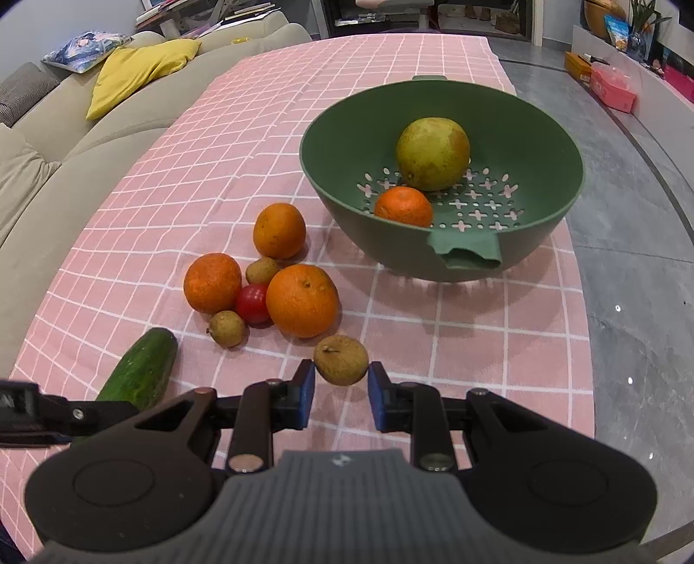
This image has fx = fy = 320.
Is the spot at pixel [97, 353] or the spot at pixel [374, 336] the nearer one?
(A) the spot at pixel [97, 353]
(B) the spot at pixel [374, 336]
(B)
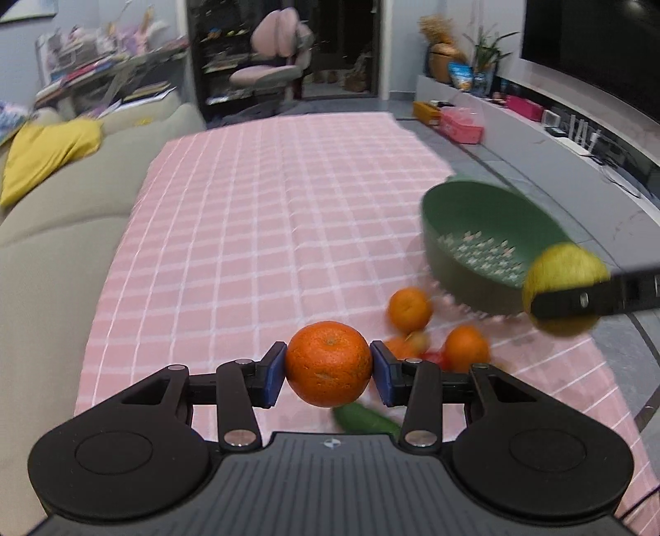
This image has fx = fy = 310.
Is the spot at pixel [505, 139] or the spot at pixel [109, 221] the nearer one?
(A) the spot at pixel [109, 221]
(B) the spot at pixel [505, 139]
(A)
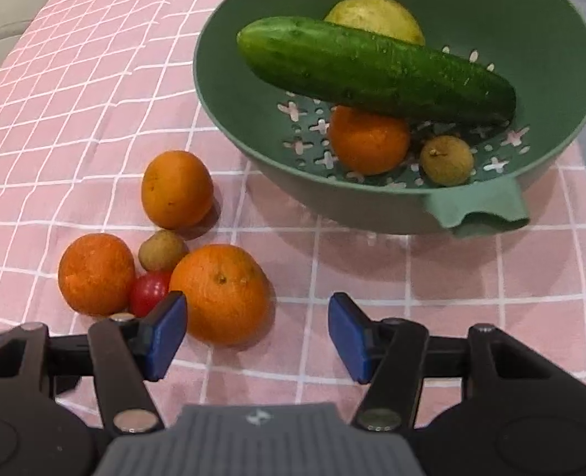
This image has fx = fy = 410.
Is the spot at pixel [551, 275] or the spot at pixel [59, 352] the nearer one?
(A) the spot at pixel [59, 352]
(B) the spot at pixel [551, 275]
(A)
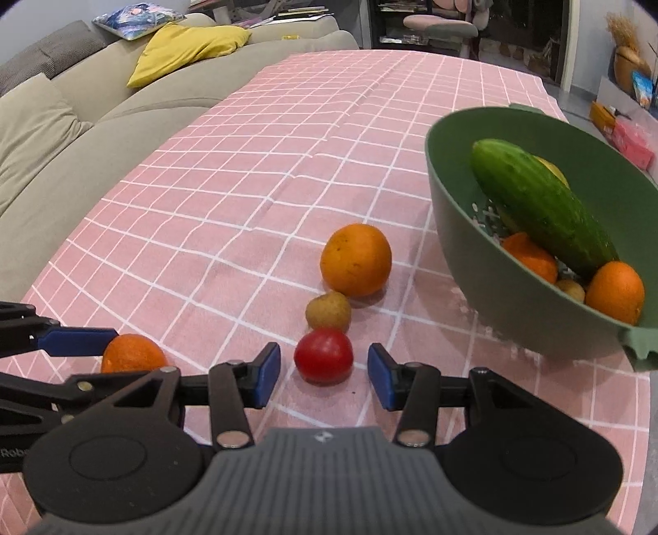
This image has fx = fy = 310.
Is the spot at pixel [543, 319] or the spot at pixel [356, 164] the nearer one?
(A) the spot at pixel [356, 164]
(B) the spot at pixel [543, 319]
(B)
